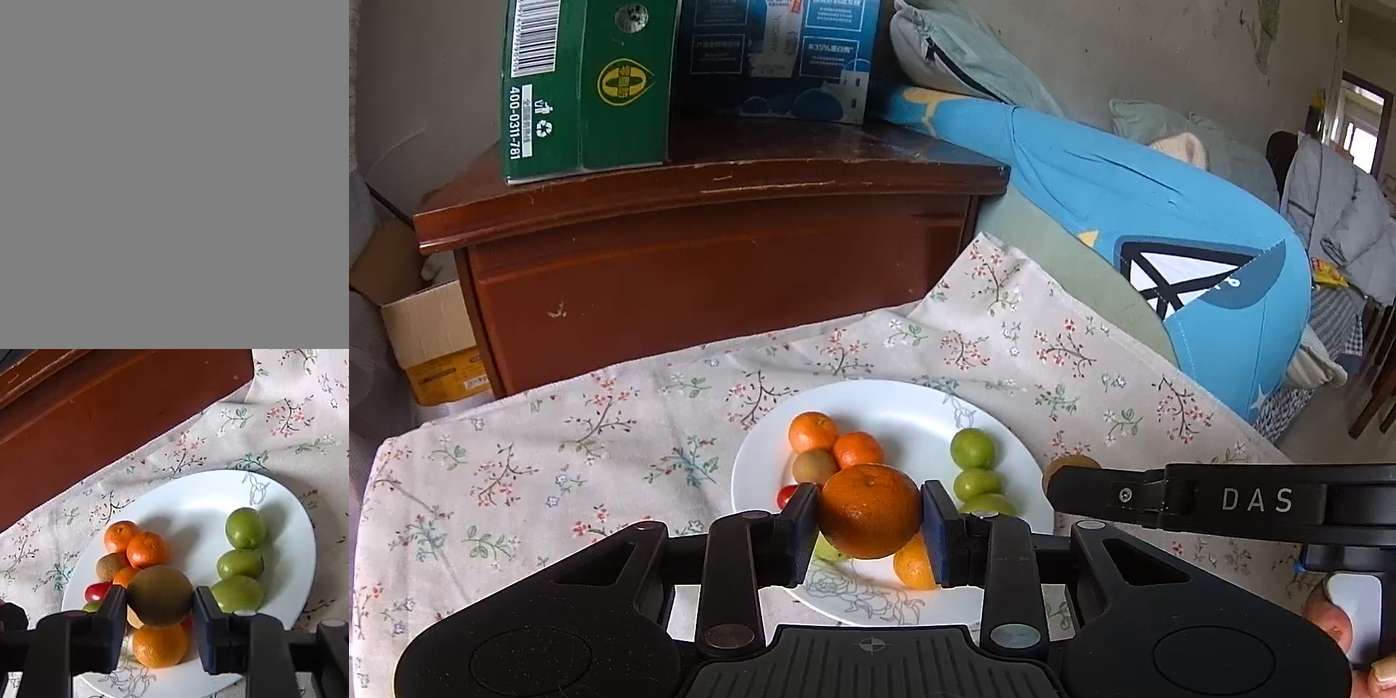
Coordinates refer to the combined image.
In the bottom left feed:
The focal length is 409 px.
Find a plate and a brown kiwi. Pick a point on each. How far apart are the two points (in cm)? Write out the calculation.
Plate: at (294, 515), depth ≈ 27.9 cm
Brown kiwi: at (161, 595), depth ≈ 13.6 cm
Offset across the image ≈ 9.9 cm
Depth offset = 27.9 − 13.6 = 14.3 cm
Straight-line distance = √(offset across the image² + depth offset²) = √(9.9² + 14.3²) = 17.4 cm
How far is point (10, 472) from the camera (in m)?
0.436
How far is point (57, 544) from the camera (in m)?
0.418
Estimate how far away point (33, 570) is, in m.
0.409
